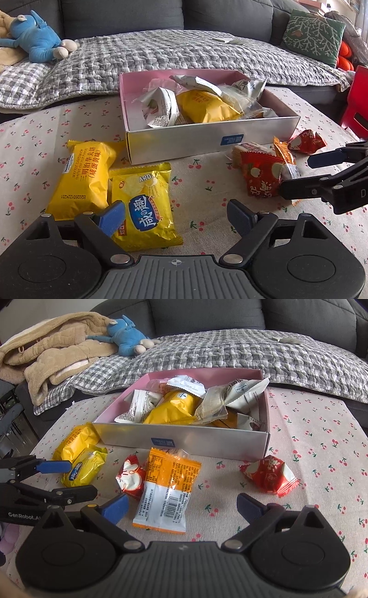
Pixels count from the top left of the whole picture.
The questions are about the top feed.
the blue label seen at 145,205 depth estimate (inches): 6
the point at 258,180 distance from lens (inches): 7
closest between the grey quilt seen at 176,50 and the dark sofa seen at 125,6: grey quilt
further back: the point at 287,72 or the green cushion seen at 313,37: green cushion seen at 313,37
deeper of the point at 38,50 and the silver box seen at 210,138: point at 38,50
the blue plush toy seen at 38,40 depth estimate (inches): 16
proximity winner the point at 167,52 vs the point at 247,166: point at 247,166
